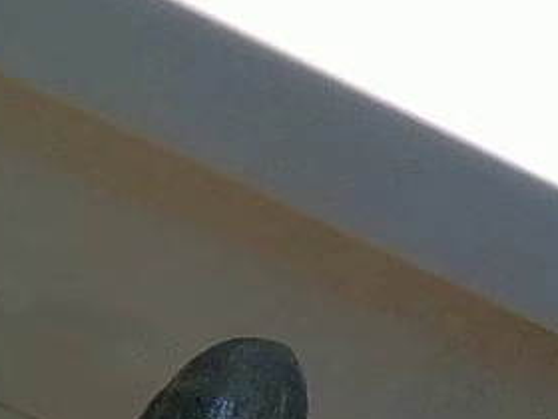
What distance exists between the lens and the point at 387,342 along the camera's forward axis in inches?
8.17

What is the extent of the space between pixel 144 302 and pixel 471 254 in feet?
0.30

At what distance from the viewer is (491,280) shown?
187 millimetres

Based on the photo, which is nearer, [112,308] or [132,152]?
[132,152]

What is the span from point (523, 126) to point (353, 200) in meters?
0.04

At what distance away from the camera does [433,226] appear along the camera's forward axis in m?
0.18

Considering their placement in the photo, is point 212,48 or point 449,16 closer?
point 212,48

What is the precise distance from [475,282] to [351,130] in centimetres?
4.7

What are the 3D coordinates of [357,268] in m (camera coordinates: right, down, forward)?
(0.020, 0.015, 0.199)

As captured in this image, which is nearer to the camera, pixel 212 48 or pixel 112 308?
pixel 212 48

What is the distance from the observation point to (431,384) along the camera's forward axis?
0.21 m

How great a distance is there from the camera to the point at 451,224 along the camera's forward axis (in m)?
0.18

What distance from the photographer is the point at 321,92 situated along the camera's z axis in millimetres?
178

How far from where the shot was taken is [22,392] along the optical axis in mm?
268

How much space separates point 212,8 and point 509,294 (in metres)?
0.09

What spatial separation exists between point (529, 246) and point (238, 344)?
10.2 cm

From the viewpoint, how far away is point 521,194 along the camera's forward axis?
6.89 inches

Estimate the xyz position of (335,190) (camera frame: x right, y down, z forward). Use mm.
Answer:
(13, -4, 187)

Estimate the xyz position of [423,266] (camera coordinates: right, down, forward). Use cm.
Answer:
(3.4, 1.4, 19.0)

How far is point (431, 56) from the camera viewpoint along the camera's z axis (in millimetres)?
203

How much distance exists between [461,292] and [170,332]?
0.09 metres
